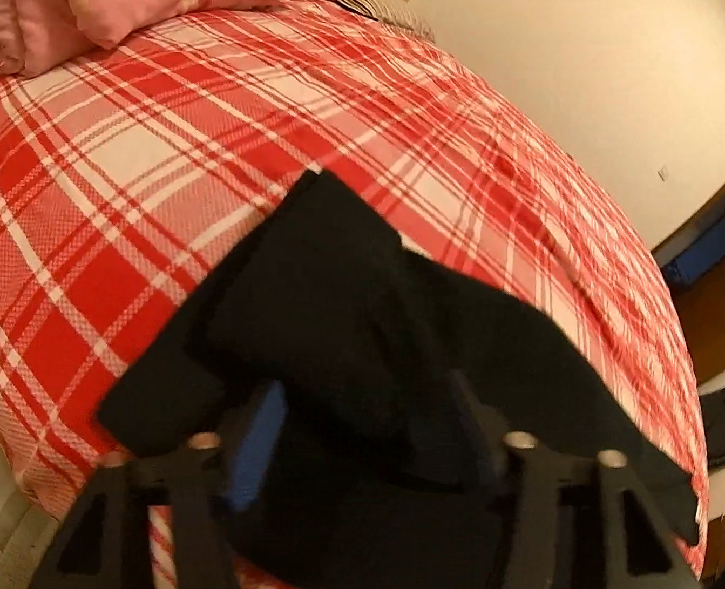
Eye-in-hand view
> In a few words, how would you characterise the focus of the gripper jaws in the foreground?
Blurred and out of focus
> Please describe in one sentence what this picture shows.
A black garment lies partly folded on a bed with a red and white plaid cover, with the dark jaws of a gripper in the foreground and pink fabric at the upper left.
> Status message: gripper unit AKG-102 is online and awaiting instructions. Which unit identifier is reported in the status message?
AKG-102
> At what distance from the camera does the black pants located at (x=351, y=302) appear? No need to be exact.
133 mm.
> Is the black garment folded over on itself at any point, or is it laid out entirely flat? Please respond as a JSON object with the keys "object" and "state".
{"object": "black garment", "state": "partly folded over"}
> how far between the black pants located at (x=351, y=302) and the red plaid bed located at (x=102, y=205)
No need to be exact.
141 mm.
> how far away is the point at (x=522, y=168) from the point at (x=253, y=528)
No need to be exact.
563 mm.
